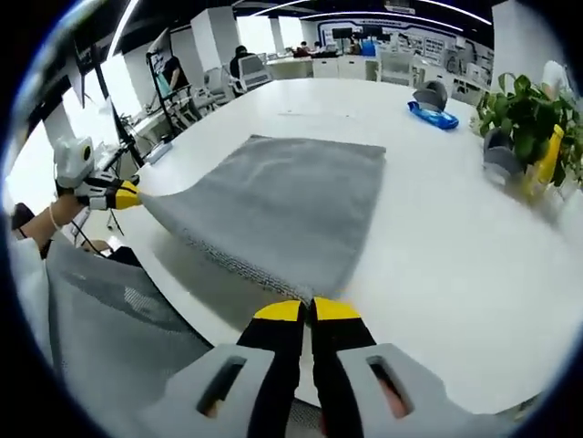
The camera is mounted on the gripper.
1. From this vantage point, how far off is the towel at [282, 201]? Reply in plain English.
The image puts the towel at [282, 201] at a depth of 29.3 cm.
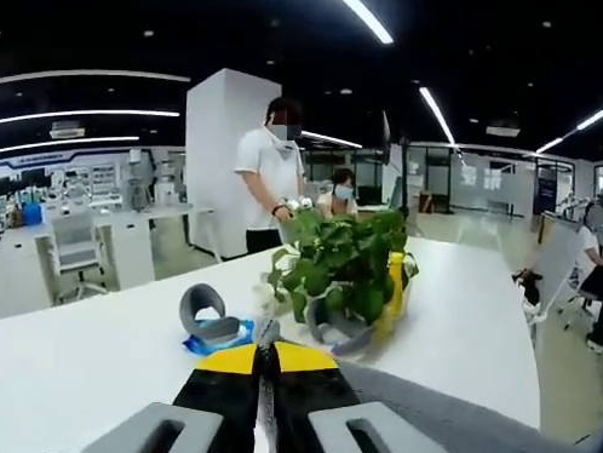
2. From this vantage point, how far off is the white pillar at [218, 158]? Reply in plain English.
The image puts the white pillar at [218, 158] at a depth of 307.1 cm.
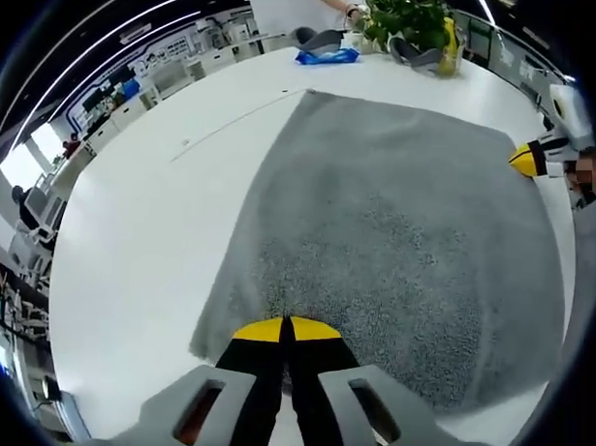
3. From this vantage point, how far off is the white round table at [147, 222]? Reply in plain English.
The image puts the white round table at [147, 222] at a depth of 19.8 cm.
